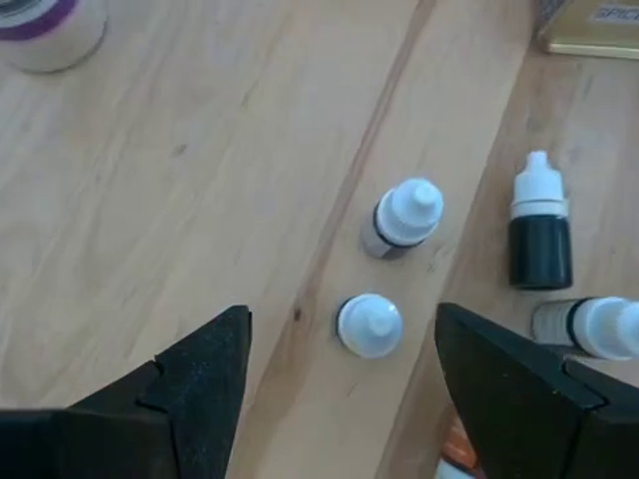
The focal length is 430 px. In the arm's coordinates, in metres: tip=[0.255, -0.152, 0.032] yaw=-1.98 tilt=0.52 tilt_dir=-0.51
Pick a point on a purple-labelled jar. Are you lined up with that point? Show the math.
Purple-labelled jar: at (44, 32)
Where the gripper would land: (322, 318)
Gap right in the image ≈ -0.098 m
Gap up in the image ≈ 0.099 m
Image right, in the arm's axes = (cos(yaw), sin(yaw)) = (cos(-1.98), sin(-1.98)) = (-0.398, -0.917)
Image up, in the arm's axes = (-sin(yaw), cos(yaw)) = (0.917, -0.398)
Move = gap right × image right + gap up × image up = -0.098 × (-0.398, -0.917) + 0.099 × (0.917, -0.398) = (0.130, 0.050) m
Goal = tip + move = (0.255, -0.152) + (0.130, 0.050) = (0.385, -0.102) m
Length of the move = √(0.130² + 0.050²) = 0.139 m
Lined up (within 0.02 m)? 0.139 ≥ 0.02, so no
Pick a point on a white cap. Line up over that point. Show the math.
White cap: at (369, 314)
Where the gripper would land: (322, 318)
Gap right in the image ≈ 0.013 m
Gap up in the image ≈ 0.001 m
Image right, in the arm's axes = (cos(yaw), sin(yaw)) = (cos(-1.98), sin(-1.98)) = (-0.398, -0.917)
Image up, in the arm's axes = (-sin(yaw), cos(yaw)) = (0.917, -0.398)
Move = gap right × image right + gap up × image up = 0.013 × (-0.398, -0.917) + 0.001 × (0.917, -0.398) = (-0.004, -0.012) m
Goal = tip + move = (0.255, -0.152) + (-0.004, -0.012) = (0.251, -0.164) m
Length of the move = √((-0.004)² + (-0.012)²) = 0.013 m
Lined up before the move (within 0.02 m)? 0.013 < 0.02, so yes
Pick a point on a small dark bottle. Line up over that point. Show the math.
Small dark bottle: at (541, 240)
Where the gripper would land: (322, 318)
Gap right in the image ≈ 0.072 m
Gap up in the image ≈ 0.026 m
Image right, in the arm's axes = (cos(yaw), sin(yaw)) = (cos(-1.98), sin(-1.98)) = (-0.398, -0.917)
Image up, in the arm's axes = (-sin(yaw), cos(yaw)) = (0.917, -0.398)
Move = gap right × image right + gap up × image up = 0.072 × (-0.398, -0.917) + 0.026 × (0.917, -0.398) = (-0.005, -0.076) m
Goal = tip + move = (0.255, -0.152) + (-0.005, -0.076) = (0.250, -0.228) m
Length of the move = √((-0.005)² + (-0.076)²) = 0.076 m
Lined up before the move (within 0.02 m)? 0.076 ≥ 0.02, so no
